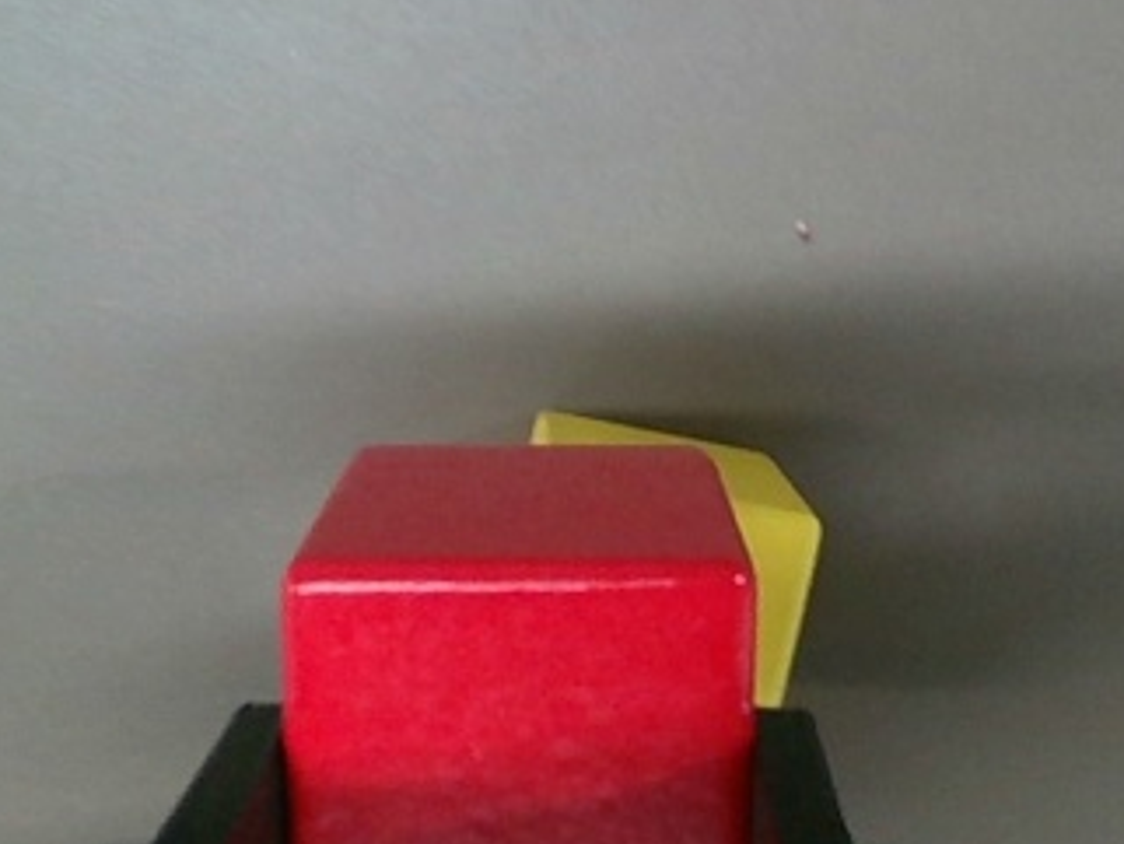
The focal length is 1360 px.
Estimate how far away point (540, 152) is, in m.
0.260
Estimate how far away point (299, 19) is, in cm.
25.4
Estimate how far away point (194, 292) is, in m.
0.259
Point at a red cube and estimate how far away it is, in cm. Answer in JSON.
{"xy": [512, 618], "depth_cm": 14.3}
